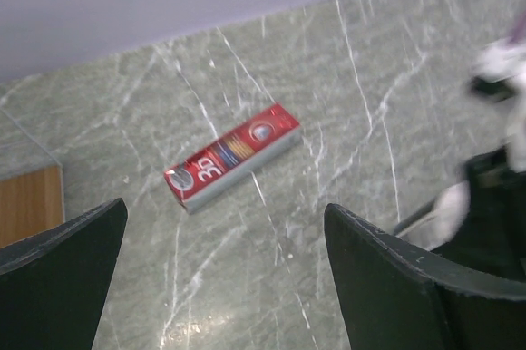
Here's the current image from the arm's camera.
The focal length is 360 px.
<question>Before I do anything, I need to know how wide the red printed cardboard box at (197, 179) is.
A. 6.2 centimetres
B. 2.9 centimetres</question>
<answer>A</answer>
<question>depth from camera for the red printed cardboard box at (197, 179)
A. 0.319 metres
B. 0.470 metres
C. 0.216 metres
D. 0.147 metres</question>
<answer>B</answer>
